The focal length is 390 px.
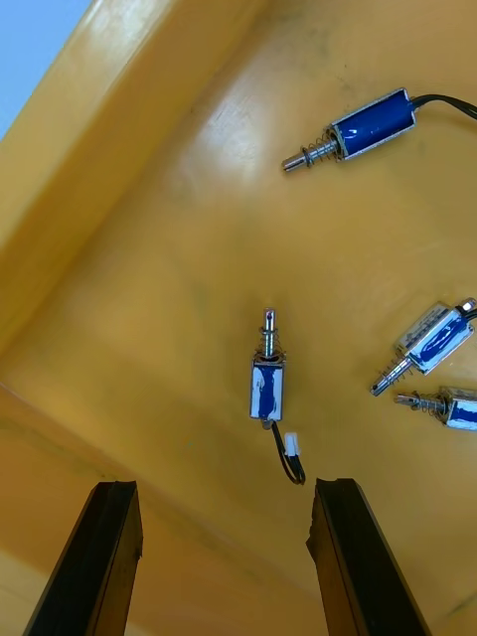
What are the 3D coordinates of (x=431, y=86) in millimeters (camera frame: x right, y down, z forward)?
(82, -89, 156)

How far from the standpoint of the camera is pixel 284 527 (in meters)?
0.22

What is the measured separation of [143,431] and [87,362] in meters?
0.05

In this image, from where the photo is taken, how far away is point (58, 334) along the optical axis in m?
0.18

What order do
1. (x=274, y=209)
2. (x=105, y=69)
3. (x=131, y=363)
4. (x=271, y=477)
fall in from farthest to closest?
(x=271, y=477) > (x=131, y=363) > (x=274, y=209) > (x=105, y=69)

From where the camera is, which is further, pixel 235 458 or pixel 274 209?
pixel 235 458

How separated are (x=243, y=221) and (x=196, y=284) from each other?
3.6 centimetres

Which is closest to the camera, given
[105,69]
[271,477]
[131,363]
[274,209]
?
[105,69]

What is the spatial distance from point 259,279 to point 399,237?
0.07 metres

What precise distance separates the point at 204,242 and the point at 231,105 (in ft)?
0.18

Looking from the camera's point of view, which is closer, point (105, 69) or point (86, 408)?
point (105, 69)

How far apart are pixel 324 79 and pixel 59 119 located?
10.5cm

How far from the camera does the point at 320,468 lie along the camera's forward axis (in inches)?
8.19

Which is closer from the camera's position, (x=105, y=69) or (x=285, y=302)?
(x=105, y=69)

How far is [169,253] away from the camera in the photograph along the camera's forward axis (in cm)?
17.4

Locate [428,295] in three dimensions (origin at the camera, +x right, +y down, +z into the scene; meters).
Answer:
(0.093, -0.006, 0.181)

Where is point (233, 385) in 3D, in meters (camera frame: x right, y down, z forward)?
(0.002, 0.038, 0.193)

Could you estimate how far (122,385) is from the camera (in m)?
0.19

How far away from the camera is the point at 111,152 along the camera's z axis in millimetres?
132

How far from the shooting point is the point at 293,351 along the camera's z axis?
7.41 inches

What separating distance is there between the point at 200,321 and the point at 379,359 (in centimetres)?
8.9

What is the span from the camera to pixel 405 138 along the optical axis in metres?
0.16

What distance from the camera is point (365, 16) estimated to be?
0.15 metres
